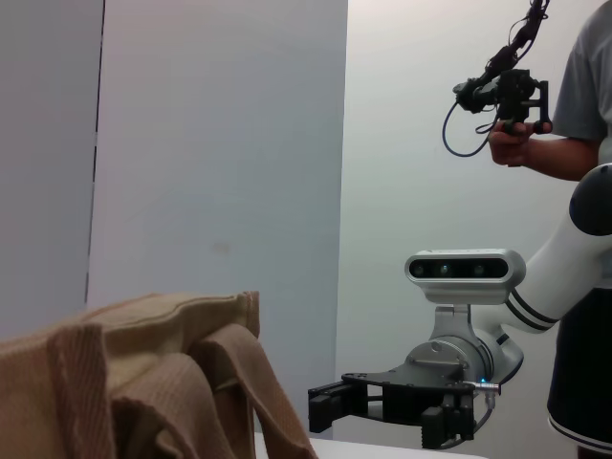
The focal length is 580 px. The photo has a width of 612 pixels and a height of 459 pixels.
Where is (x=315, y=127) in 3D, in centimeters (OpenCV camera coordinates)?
(2.7, -18.6, 103.5)

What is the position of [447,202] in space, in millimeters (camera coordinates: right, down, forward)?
(575, -116, 2278)

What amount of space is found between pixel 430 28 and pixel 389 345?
1321 mm

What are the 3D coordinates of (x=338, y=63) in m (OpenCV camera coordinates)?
(0.071, -0.303, 1.050)

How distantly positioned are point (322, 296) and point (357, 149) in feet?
5.033

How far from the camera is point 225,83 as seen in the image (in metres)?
1.006

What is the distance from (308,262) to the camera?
3.372 ft

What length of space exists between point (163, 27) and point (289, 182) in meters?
0.335

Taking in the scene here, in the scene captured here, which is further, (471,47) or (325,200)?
(471,47)

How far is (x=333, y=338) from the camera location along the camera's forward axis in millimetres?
1043

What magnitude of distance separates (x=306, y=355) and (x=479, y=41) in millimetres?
1814

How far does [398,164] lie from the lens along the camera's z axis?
239.8 cm

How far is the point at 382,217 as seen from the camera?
238.3 cm

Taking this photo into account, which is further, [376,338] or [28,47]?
[376,338]

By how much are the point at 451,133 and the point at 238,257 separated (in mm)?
1572

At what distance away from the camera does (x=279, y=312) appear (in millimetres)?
1018

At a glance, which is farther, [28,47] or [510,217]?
[510,217]

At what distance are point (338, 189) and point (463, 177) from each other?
4.445 ft

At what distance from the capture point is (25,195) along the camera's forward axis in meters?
0.802

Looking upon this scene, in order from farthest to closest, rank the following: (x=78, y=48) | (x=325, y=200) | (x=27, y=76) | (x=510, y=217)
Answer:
(x=510, y=217), (x=325, y=200), (x=78, y=48), (x=27, y=76)

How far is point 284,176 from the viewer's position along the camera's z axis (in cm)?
102.1

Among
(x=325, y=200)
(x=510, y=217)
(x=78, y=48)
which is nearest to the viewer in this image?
(x=78, y=48)

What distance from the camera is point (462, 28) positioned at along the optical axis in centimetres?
240.1
